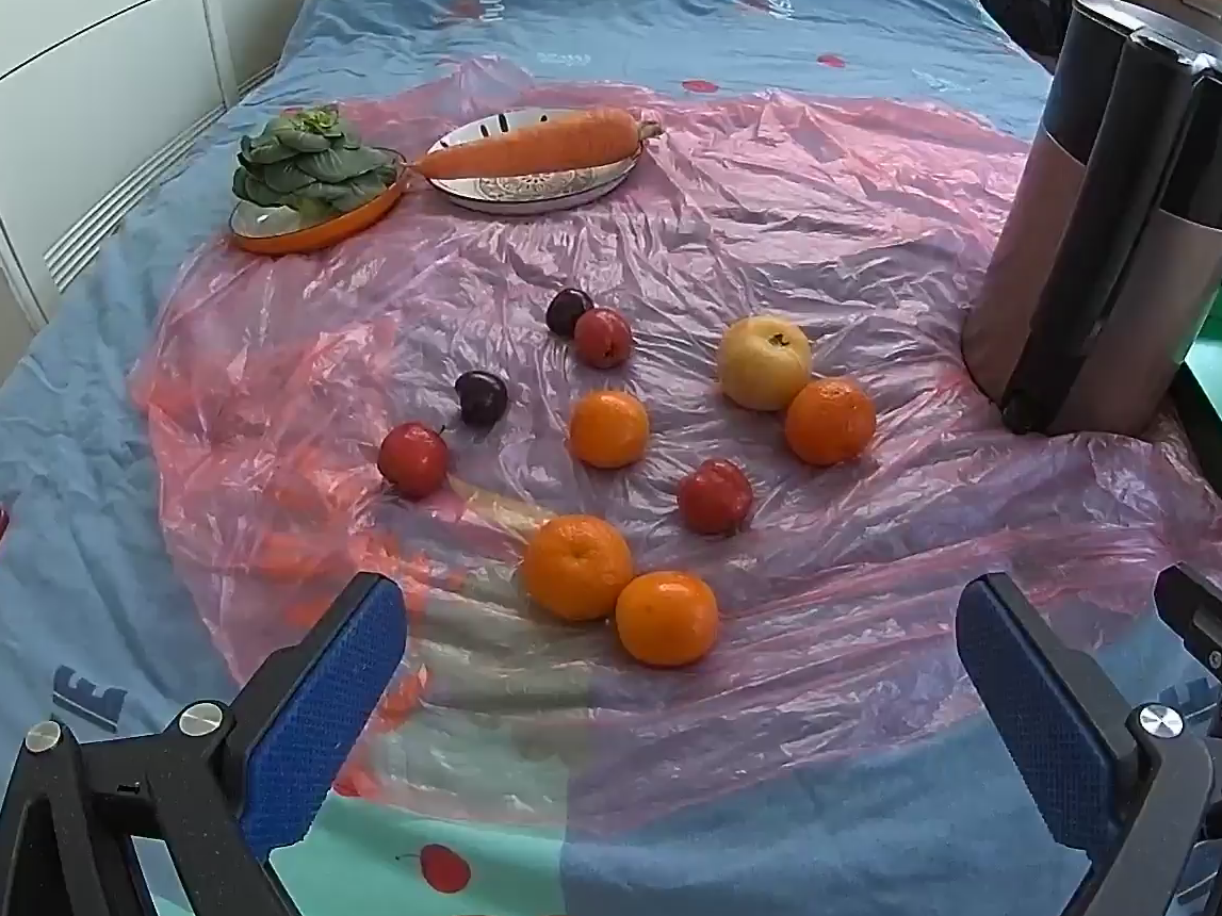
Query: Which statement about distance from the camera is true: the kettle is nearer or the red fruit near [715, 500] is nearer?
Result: the kettle is nearer
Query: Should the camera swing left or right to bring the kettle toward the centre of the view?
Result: right
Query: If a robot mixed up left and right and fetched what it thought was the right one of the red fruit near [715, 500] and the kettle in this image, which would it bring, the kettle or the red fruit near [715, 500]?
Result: the red fruit
